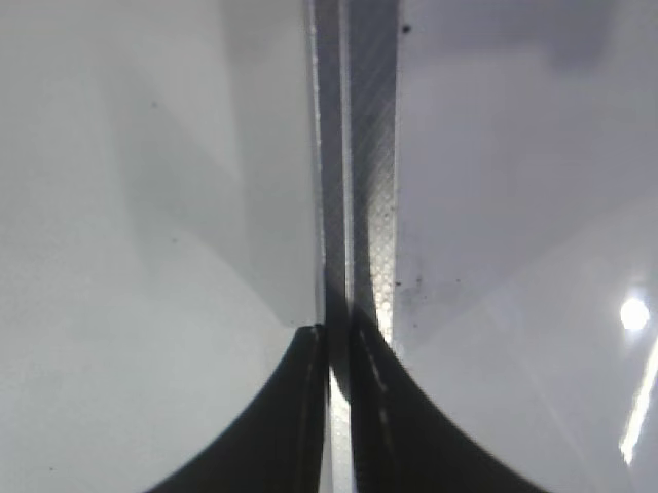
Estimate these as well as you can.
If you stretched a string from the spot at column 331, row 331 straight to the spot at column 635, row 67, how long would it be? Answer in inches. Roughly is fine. Somewhere around 4 in.
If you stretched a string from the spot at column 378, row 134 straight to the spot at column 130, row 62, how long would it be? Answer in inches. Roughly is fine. Somewhere around 2 in.
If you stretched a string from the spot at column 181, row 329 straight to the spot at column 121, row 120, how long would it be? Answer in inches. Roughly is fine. Somewhere around 2 in.
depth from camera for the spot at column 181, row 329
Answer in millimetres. The spot at column 181, row 329 sits about 129 mm away.
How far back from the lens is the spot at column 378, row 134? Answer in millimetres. Somewhere near 106 mm.
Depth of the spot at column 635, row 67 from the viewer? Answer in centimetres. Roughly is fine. Estimated at 11 cm.
